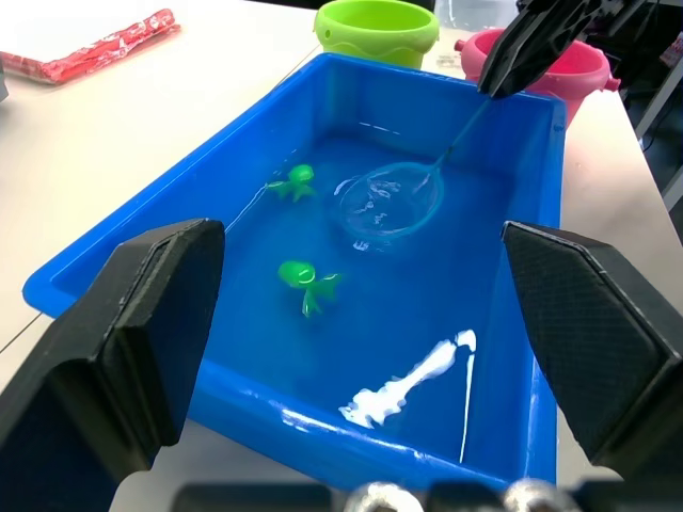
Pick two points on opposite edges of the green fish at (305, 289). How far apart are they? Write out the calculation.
Physical size ≈ 2.8 cm
Endpoints: (285, 282), (332, 299)
Size in pixels = √((332 − 285)² + (299 − 282)²) = 50 px
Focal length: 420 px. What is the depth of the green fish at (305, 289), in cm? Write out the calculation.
Distance = focal length × physical size / size in pixels = 420 × 2.8 / 50 = 23.5 cm
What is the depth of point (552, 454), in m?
0.122
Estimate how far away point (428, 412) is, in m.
0.192
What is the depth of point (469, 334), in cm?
22.1
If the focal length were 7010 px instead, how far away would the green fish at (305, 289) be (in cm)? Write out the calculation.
Distance = focal length × physical size / size in pixels = 7010 × 2.8 / 50 = 392.6 cm
